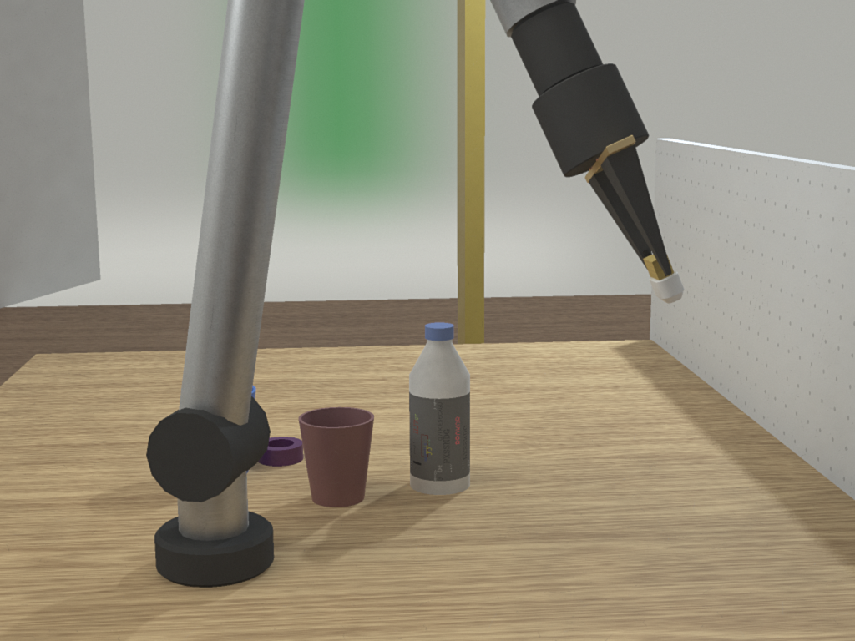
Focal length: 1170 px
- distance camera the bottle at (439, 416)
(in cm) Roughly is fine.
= 119
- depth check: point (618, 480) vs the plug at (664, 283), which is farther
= point (618, 480)
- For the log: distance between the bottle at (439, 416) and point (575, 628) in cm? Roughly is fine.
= 33
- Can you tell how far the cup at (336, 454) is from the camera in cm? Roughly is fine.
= 116
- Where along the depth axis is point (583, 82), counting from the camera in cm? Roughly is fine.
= 87
